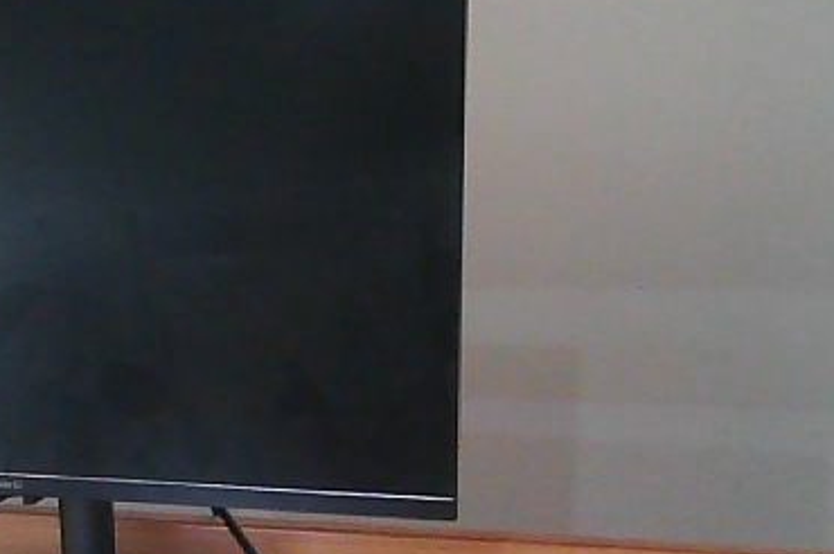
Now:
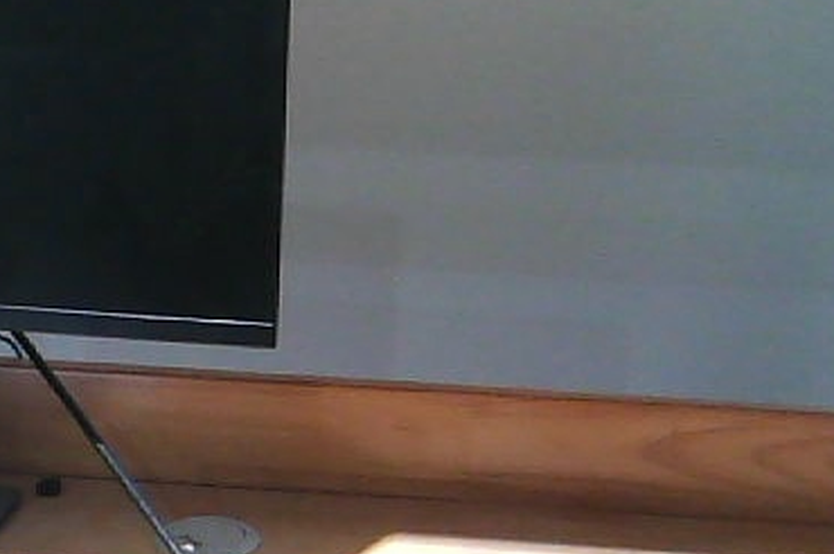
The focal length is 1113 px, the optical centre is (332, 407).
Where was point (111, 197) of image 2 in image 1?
[300, 383]
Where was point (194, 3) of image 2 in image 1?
[375, 209]
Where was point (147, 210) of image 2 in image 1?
[333, 395]
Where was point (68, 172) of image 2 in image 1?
[262, 362]
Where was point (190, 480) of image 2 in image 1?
out of view
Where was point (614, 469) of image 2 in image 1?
out of view
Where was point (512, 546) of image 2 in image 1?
out of view
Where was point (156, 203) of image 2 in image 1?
[342, 388]
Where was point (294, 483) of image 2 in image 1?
out of view
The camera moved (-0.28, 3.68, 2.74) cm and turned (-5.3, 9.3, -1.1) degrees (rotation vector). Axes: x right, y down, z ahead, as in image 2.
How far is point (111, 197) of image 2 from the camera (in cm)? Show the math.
In image 1: (300, 383)
Lens distortion: small
Without the rotation = (300, 383) rotated by (5.3, -9.3, 1.1) degrees = (117, 275)
Disparity in y = 275 − 197 = 78 px
Pixels from centre = 275 − 407 = -132 px
Depth = (focal length × move down − pixels from centre × move ahead) / disparity = (1113 × 3.68 − (-132) × 2.74) / 78 = (4095.84 − (-361.68)) / 78 = 4457.52 / 78 = 57.1 cm
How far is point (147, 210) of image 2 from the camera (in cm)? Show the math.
In image 1: (333, 395)
Lens distortion: small
Without the rotation = (333, 395) rotated by (5.3, -9.3, 1.1) degrees = (151, 289)
Disparity in y = 289 − 210 = 79 px
Pixels from centre = 289 − 407 = -118 px
Depth = (focal length × move down − pixels from centre × move ahead) / disparity = (1113 × 3.68 − (-118) × 2.74) / 79 = (4095.84 − (-323.32)) / 79 = 4419.16 / 79 = 55.9 cm
